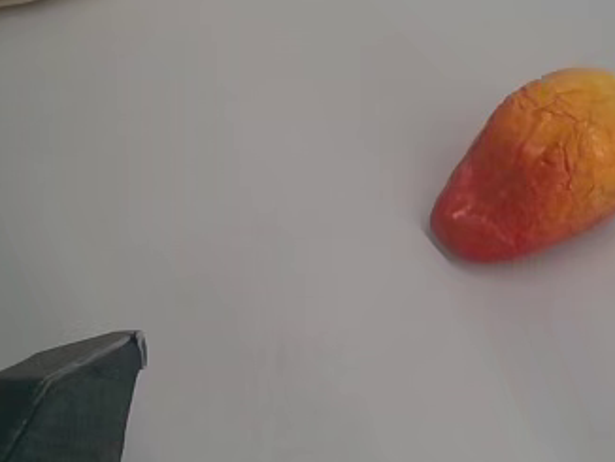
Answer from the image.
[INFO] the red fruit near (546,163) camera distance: 21.0 centimeters
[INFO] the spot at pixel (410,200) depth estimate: 25.6 centimeters
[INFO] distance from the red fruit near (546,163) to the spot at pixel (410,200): 5.7 centimeters
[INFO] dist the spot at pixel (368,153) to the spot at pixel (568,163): 7.9 centimeters
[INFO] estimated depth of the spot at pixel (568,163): 20.8 centimeters
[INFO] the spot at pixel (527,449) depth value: 20.8 centimeters
